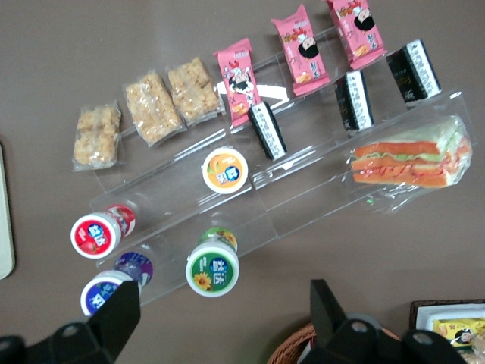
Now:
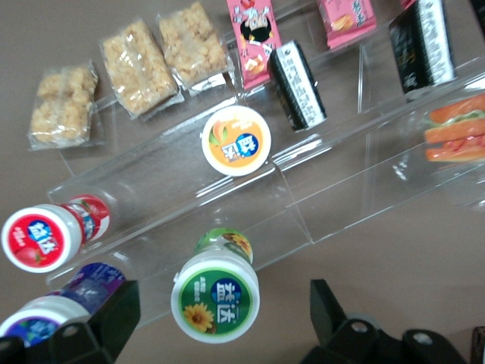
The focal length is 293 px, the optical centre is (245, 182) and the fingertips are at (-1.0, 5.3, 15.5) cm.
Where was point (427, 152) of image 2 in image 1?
[354, 176]
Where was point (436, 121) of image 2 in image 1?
[357, 156]
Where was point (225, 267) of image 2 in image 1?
[218, 251]
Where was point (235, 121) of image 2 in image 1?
[224, 158]
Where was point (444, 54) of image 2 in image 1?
[364, 110]
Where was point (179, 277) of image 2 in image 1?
[190, 257]
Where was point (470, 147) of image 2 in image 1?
[373, 175]
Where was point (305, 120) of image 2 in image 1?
[272, 154]
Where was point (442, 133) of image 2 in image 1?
[359, 164]
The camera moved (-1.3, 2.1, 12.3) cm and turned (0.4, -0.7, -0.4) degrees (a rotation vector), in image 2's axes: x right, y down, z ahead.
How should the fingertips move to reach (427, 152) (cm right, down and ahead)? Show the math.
In image 1: (354, 176)
Lens distortion: small
Without the rotation = (354, 176) rotated by (-0.4, 0.7, 0.4) degrees = (358, 179)
Disparity in x = 358 - 427 = -69 px
Pixels from centre = 358 - 245 = 113 px
Depth = (focal length × move right - pixels from centre × move ahead) / disparity = (293 × (-1.3) - 113 × 12.3) / (-69) = (-380.9 - 1389.9) / (-69) = -1770.8 / (-69) = 25.7 cm
Right of the camera = (x - centre x) × depth / focal length = (427 - 245) × 25.7 / 293 = 16.0 cm
Down from the camera = (y - centre y) × depth / focal length = (152 - 182) × 25.7 / 293 = -2.6 cm
Offset = (right, down, depth) - fingertips = (16.0, -2.6, 25.7) - (-1.0, 5.3, 15.5) = (17.0, -7.9, 10.2) cm
Between the fingers? no
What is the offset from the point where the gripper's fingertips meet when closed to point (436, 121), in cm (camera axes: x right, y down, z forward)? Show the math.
In image 1: (357, 156)
Lens distortion: small
Without the rotation = (357, 156) rotated by (-0.4, 0.7, 0.4) degrees = (361, 159)
Disparity in x = 361 - 436 = -75 px
Pixels from centre = 361 - 245 = 116 px
Depth = (focal length × move right - pixels from centre × move ahead) / disparity = (293 × (-1.3) - 116 × 12.3) / (-75) = (-380.9 - 1426.8) / (-75) = -1807.7 / (-75) = 24.1 cm
Right of the camera ≈ 15.9 cm
Down from the camera ≈ -5.1 cm
Offset = (right, down, depth) - fingertips = (15.9, -5.1, 24.1) - (-1.0, 5.3, 15.5) = (16.9, -10.4, 8.6) cm
Between the fingers? no
